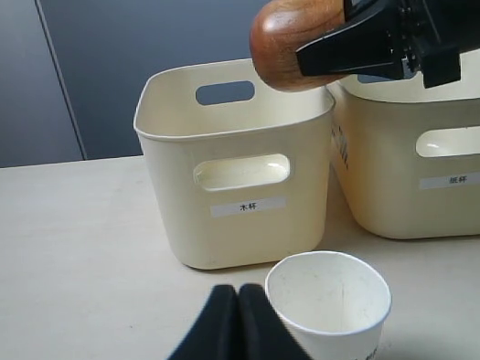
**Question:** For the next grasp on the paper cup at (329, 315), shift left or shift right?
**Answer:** right

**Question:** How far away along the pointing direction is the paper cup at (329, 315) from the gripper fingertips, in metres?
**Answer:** 0.173m

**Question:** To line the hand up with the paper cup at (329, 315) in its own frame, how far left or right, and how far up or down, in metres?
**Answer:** 0.069m to the right and 0.120m down

